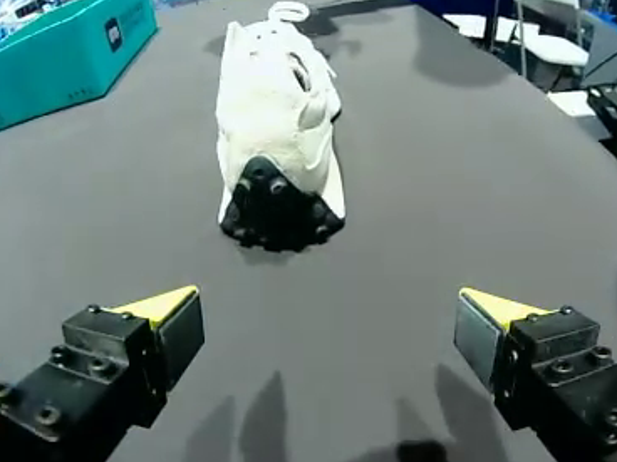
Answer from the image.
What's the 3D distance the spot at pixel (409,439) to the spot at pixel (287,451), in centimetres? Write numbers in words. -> Six centimetres.
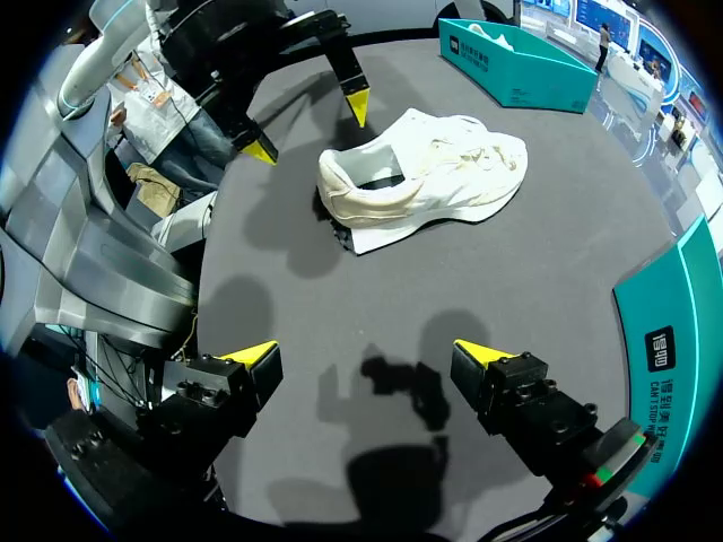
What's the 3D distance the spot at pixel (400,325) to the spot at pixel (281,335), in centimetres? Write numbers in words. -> Fourteen centimetres.
